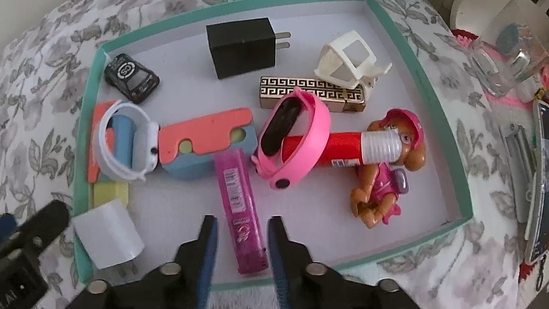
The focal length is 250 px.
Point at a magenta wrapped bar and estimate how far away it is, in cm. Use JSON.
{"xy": [240, 216], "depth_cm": 14.8}
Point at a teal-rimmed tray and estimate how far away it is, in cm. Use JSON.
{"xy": [431, 93], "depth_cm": 14.8}
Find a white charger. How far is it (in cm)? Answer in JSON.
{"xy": [108, 238], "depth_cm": 14.3}
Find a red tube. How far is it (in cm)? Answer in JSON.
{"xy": [335, 148], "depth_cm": 13.8}
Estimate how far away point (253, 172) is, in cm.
17.6
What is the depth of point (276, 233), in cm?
10.2
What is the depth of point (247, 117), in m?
0.168
